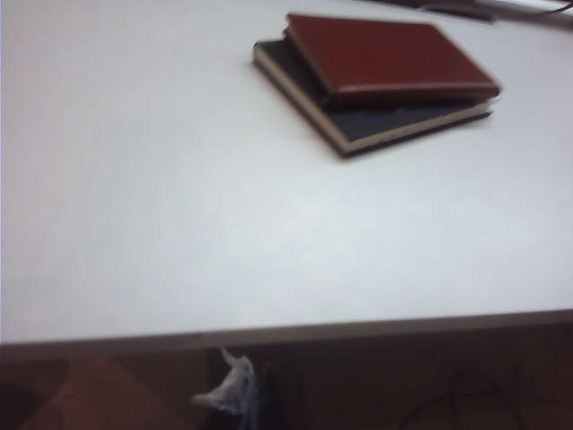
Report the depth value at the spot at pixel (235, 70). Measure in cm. Its depth is about 44.8 cm.
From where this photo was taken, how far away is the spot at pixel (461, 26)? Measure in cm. Estimated at 68.1 cm.
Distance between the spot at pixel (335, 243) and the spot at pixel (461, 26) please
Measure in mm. Estimated: 556 mm.
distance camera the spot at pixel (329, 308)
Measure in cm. 27.5 cm or so.
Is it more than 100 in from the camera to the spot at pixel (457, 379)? no
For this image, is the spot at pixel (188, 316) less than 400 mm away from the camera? yes
